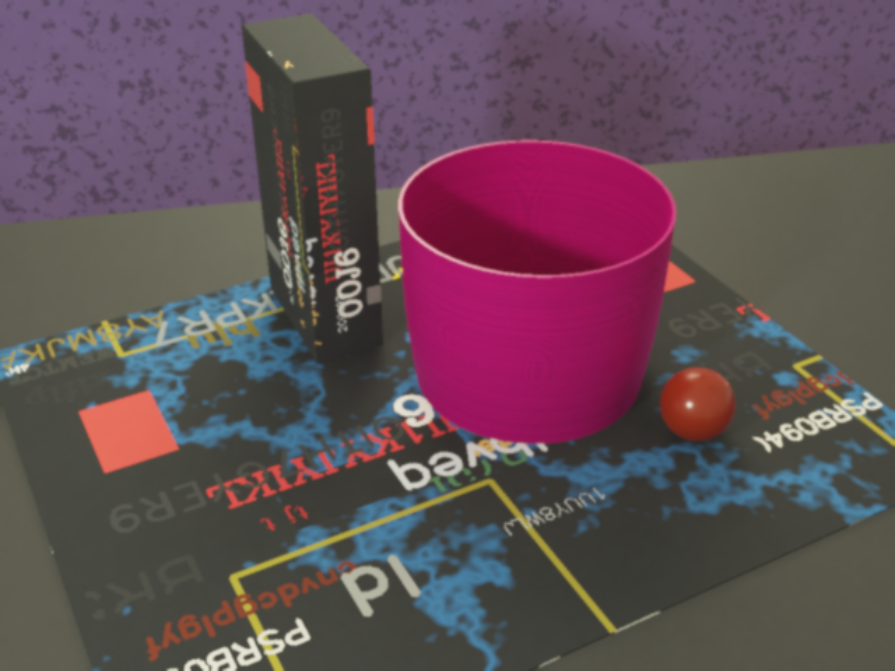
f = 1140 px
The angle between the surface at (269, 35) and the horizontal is 0 degrees.
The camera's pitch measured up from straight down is 54 degrees.
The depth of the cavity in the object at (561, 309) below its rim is 10.8 cm.
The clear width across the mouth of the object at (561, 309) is 14.4 cm.
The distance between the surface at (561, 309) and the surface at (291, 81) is 17.9 cm.
